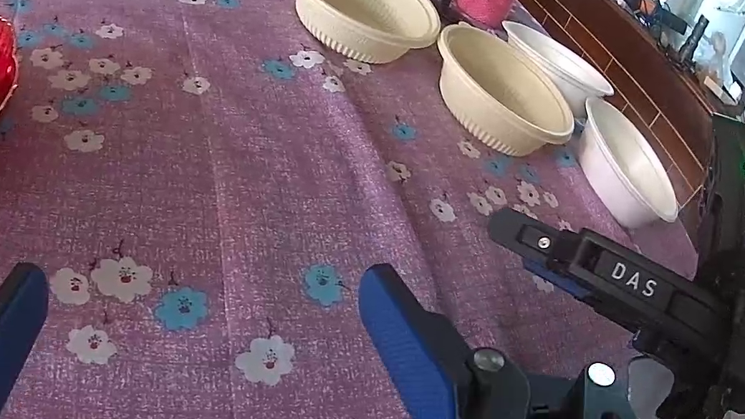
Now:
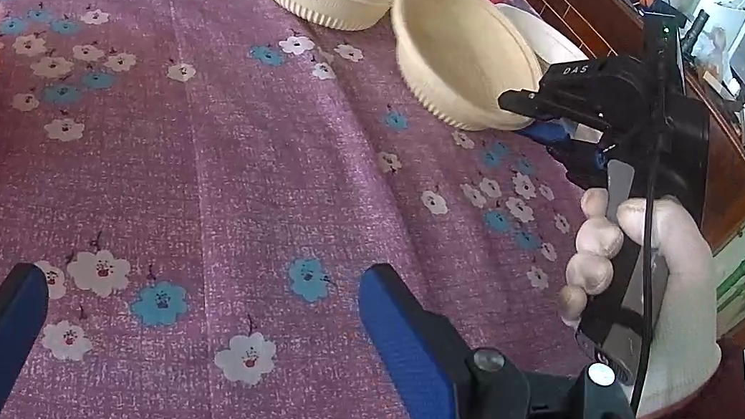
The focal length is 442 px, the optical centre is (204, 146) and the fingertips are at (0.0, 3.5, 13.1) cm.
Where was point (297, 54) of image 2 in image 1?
[308, 67]
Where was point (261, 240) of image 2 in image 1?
[278, 247]
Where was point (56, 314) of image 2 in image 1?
[80, 319]
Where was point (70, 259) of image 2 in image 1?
[93, 266]
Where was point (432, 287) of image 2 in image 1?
[442, 291]
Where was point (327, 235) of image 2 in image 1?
[341, 242]
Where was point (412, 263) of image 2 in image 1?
[422, 268]
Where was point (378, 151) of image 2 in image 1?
[387, 161]
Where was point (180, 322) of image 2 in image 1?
[202, 326]
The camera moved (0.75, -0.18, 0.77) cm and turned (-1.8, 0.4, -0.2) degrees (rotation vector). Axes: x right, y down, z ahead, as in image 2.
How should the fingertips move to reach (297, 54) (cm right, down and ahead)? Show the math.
Same point in image 1: (308, 67)
Lens distortion: small
Without the rotation = (308, 67) rotated by (1.8, -0.4, 0.2) degrees = (306, 53)
Disparity in x = 306 − 297 = 9 px, too small to triangulate
Depth ≈ 32.1 cm
Right of the camera ≈ 7.0 cm
Down from the camera ≈ -6.9 cm
Offset = (right, down, depth) − fingertips = (7.0, -6.9, 32.1) − (0.0, 3.5, 13.1) = (7.0, -10.4, 19.0) cm
Would closing now pinch that exact spot? no
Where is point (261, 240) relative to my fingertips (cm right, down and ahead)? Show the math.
Same point in image 1: (278, 247)
Lens distortion: small
Without the rotation = (278, 247) rotated by (1.8, -0.4, 0.2) degrees = (274, 233)
Disparity in x = 274 − 261 = 13 px
Pixels from centre = 274 − 204 = 70 px
Depth = (focal length × move right − pixels from centre × move ahead) ÷ disparity = (442 × 0.75 − 70 × 0.77) ÷ 13 = (331.5 − 53.9) ÷ 13 = 277.6 ÷ 13 = 21.4 cm
Right of the camera ≈ 2.8 cm
Down from the camera ≈ 4.7 cm
Offset = (right, down, depth) − fingertips = (2.8, 4.7, 21.4) − (0.0, 3.5, 13.1) = (2.8, 1.2, 8.3) cm
Would closing now pinch that exact spot? no
